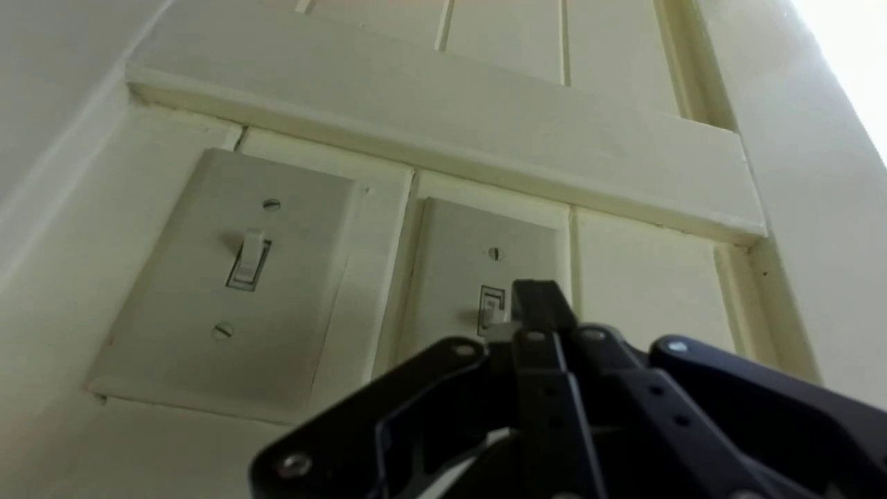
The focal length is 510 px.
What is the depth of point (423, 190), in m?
0.24
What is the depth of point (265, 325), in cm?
18.6
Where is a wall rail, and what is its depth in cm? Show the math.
Pixel: (444, 118)
Endpoints: (147, 38), (754, 186)
Size in pixels = √((754 - 147)² + (186 - 38)²) = 625 px
Physical size ≈ 31.8 cm
Distance from the camera = focal length × physical size / size in pixels = 510 × 31.8 / 625 = 25.9 cm
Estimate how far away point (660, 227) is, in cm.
26.7
